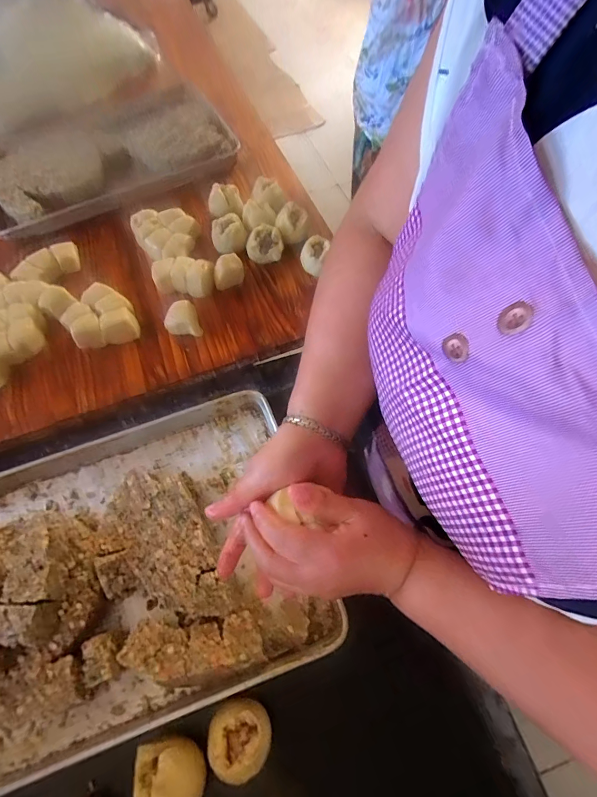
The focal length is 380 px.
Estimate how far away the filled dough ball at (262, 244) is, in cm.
79.0
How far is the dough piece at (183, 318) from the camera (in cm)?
73.0
